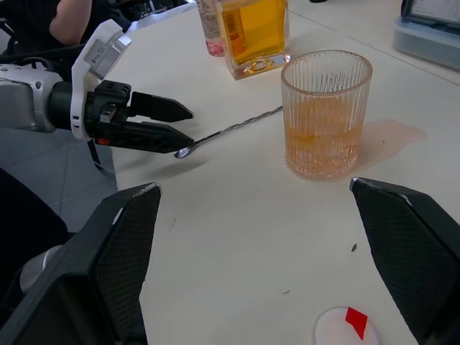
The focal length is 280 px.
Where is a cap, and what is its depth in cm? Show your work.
Position in the image: (346, 328)
Opposite edges: (315, 325), (372, 325)
Size in the image = 372 - 315 = 57 px
Real size: about 3.4 cm
Depth = focal length * real size / size in the image = 280 * 3.4 / 57 = 16.7 cm
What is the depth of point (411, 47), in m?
0.362
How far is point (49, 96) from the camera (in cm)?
26.7
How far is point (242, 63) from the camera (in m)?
0.400
